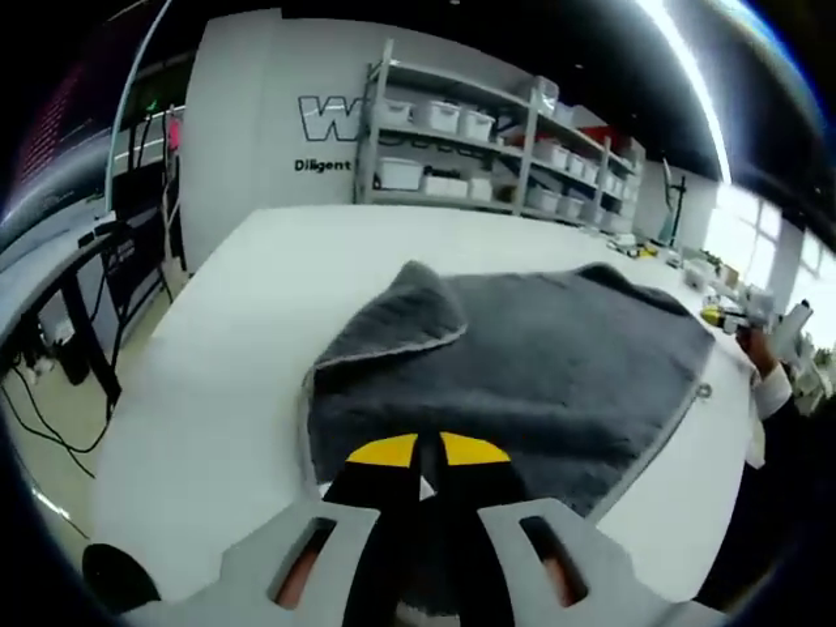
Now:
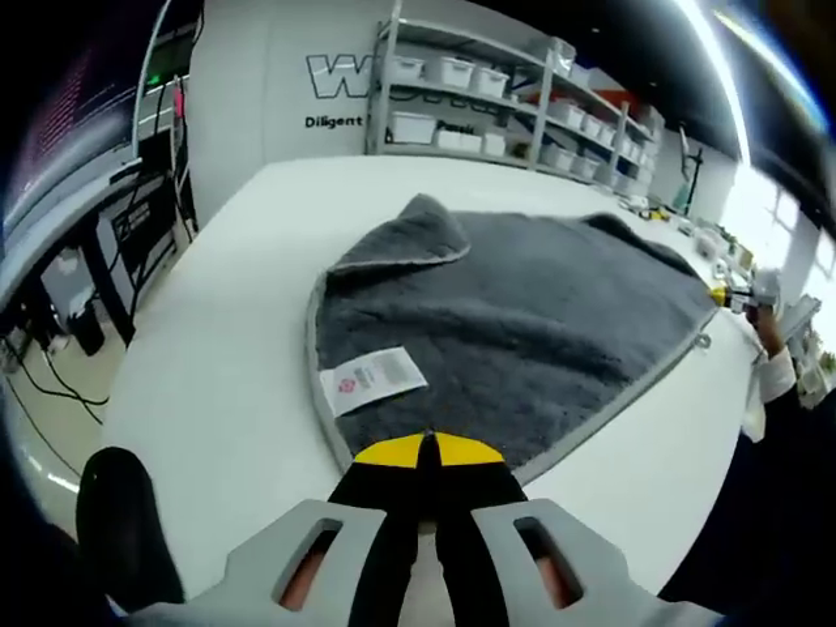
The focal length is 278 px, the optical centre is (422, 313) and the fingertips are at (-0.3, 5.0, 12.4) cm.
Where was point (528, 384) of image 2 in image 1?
[537, 481]
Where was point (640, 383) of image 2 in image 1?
[646, 454]
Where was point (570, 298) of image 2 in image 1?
[572, 374]
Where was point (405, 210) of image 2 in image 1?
[397, 282]
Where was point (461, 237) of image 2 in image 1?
[457, 313]
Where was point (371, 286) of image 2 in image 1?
[364, 380]
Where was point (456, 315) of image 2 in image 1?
[458, 412]
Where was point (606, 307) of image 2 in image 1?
[608, 377]
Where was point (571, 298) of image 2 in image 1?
[573, 373]
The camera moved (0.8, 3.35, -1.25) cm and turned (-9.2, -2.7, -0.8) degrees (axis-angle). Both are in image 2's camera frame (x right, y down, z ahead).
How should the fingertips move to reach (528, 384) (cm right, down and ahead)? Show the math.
Same point in image 1: (537, 481)
Lens distortion: too large to triangulate
Estimated depth ~ 15.0 cm
Right of the camera ~ 6.2 cm
Down from the camera ~ 4.2 cm
From the fingertips = (right, down, depth) - fingertips = (6.2, 4.2, 15.0) - (-0.3, 5.0, 12.4) = (6.5, -0.8, 2.6) cm
If I closed now, would that point be between the fingertips? no
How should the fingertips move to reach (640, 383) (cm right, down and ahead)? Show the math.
Same point in image 1: (646, 454)
Lens distortion: too large to triangulate
Estimated depth ~ 15.5 cm
Right of the camera ~ 16.3 cm
Down from the camera ~ 5.2 cm
From the fingertips = (right, down, depth) - fingertips = (16.3, 5.2, 15.5) - (-0.3, 5.0, 12.4) = (16.6, 0.2, 3.1) cm
If I closed now, would that point be between the fingertips? no
